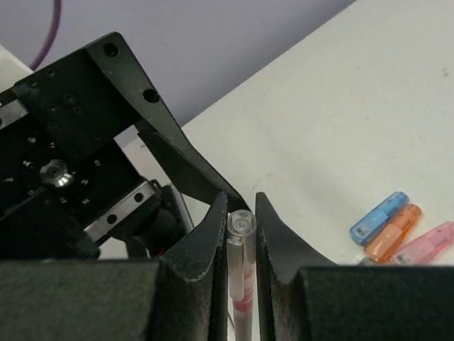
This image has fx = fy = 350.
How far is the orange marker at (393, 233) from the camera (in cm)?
42.6
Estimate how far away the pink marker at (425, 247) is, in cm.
36.4
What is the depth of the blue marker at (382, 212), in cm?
43.8
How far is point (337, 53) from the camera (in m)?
0.667
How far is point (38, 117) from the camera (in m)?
0.173
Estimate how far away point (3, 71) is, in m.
0.185
